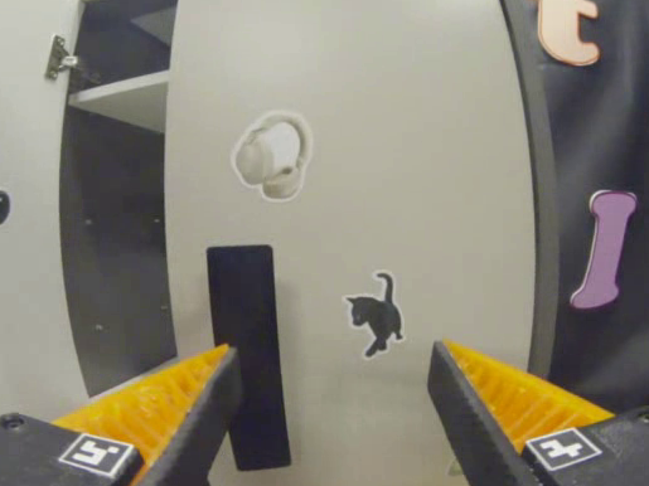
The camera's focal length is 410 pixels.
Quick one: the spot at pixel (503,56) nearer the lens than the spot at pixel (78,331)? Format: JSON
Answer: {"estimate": true}
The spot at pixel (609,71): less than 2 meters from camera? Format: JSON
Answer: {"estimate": true}
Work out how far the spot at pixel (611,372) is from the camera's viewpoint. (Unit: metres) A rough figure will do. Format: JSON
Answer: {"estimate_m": 0.80}
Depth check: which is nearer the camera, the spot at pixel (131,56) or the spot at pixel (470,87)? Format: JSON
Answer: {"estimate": "spot at pixel (470,87)"}
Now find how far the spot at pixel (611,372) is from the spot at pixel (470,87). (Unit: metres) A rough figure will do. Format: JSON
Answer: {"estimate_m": 0.97}
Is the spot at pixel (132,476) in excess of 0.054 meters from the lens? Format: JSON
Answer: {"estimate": true}
